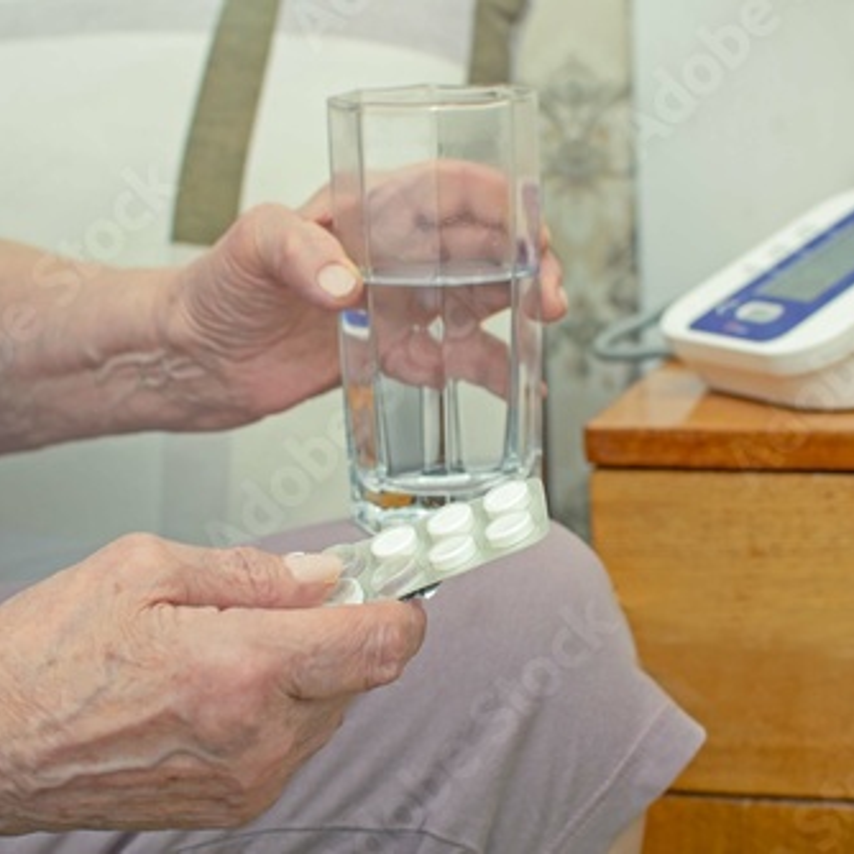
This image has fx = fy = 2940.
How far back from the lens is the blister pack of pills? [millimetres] ~874mm
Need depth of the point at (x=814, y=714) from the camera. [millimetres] ~1175mm
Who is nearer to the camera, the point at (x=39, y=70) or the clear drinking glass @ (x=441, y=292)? The clear drinking glass @ (x=441, y=292)
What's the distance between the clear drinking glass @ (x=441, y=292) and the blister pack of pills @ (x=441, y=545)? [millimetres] ~134mm
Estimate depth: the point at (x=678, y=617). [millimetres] ~1180mm
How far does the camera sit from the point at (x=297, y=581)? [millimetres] ~892mm
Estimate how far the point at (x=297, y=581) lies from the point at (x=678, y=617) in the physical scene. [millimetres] ~324mm
